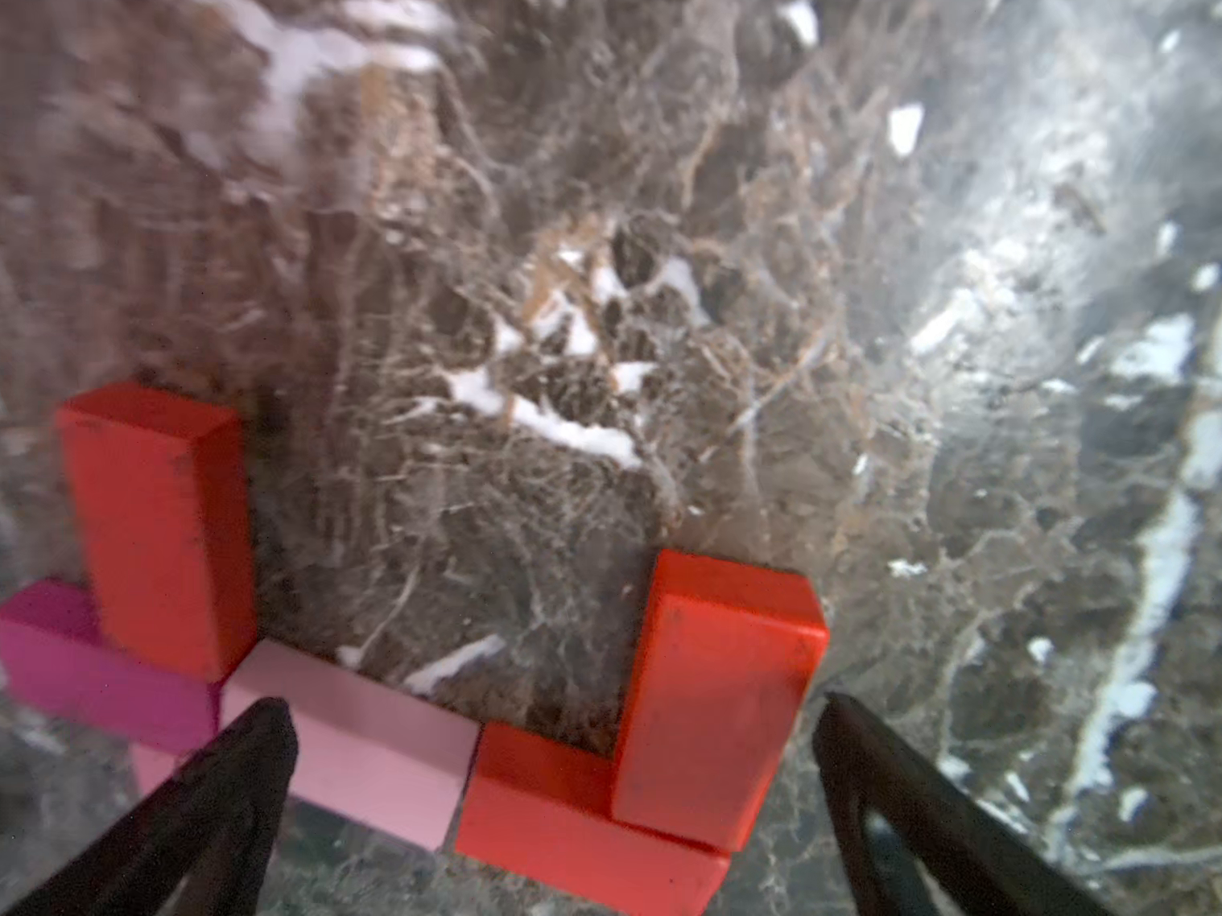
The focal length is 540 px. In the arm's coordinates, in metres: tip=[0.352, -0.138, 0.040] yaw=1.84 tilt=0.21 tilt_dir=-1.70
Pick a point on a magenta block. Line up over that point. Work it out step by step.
Magenta block: pixel (84, 668)
Spot straight below the gripper: (576, 614)
Gap right in the picture ≈ -0.120 m
Gap up in the picture ≈ -0.021 m
Picture right, in the arm's axes = (cos(yaw), sin(yaw)) = (cos(1.84), sin(1.84)) = (-0.266, 0.964)
Picture up, in the arm's axes = (-sin(yaw), cos(yaw)) = (-0.964, -0.266)
Move = gap right × picture right + gap up × picture up = -0.120 × (-0.266, 0.964) + (-0.021) × (-0.964, -0.266) = (0.052, -0.110) m
Goal = tip + move = (0.352, -0.138) + (0.052, -0.110) = (0.404, -0.248) m
Distance to move = √(0.052² + (-0.110)²) = 0.122 m
Already lined up (within 0.02 m)? 0.122 ≥ 0.02, so no
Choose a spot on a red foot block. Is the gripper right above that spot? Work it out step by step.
Red foot block: pixel (712, 696)
Spot straight below the gripper: (576, 614)
Gap right in the picture ≈ 0.029 m
Gap up in the picture ≈ -0.002 m
Picture right, in the arm's axes = (cos(yaw), sin(yaw)) = (cos(1.84), sin(1.84)) = (-0.266, 0.964)
Picture up, in the arm's axes = (-sin(yaw), cos(yaw)) = (-0.964, -0.266)
Move = gap right × picture right + gap up × picture up = 0.029 × (-0.266, 0.964) + (-0.002) × (-0.964, -0.266) = (-0.006, 0.028) m
Goal = tip + move = (0.352, -0.138) + (-0.006, 0.028) = (0.346, -0.110) m
Distance to move = √((-0.006)² + 0.028²) = 0.029 m
Lined up (within 0.02 m)? 0.029 ≥ 0.02, so no
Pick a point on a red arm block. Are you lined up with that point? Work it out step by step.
Red arm block: pixel (161, 527)
Spot straight below the gripper: (576, 614)
Gap right in the picture ≈ -0.083 m
Gap up in the picture ≈ 0.022 m
Picture right, in the arm's axes = (cos(yaw), sin(yaw)) = (cos(1.84), sin(1.84)) = (-0.266, 0.964)
Picture up, in the arm's axes = (-sin(yaw), cos(yaw)) = (-0.964, -0.266)
Move = gap right × picture right + gap up × picture up = -0.083 × (-0.266, 0.964) + 0.022 × (-0.964, -0.266) = (0.001, -0.086) m
Goal = tip + move = (0.352, -0.138) + (0.001, -0.086) = (0.353, -0.224) m
Distance to move = √(0.001² + (-0.086)²) = 0.086 m
Lined up (within 0.02 m)? 0.086 ≥ 0.02, so no
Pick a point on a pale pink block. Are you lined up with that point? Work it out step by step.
Pale pink block: pixel (370, 744)
Spot straight below the gripper: (576, 614)
Gap right in the picture ≈ -0.044 m
Gap up in the picture ≈ -0.029 m
Picture right, in the arm's axes = (cos(yaw), sin(yaw)) = (cos(1.84), sin(1.84)) = (-0.266, 0.964)
Picture up, in the arm's axes = (-sin(yaw), cos(yaw)) = (-0.964, -0.266)
Move = gap right × picture right + gap up × picture up = -0.044 × (-0.266, 0.964) + (-0.029) × (-0.964, -0.266) = (0.040, -0.035) m
Goal = tip + move = (0.352, -0.138) + (0.040, -0.035) = (0.392, -0.173) m
Distance to move = √(0.040² + (-0.035)²) = 0.053 m
Lined up (within 0.02 m)? 0.053 ≥ 0.02, so no
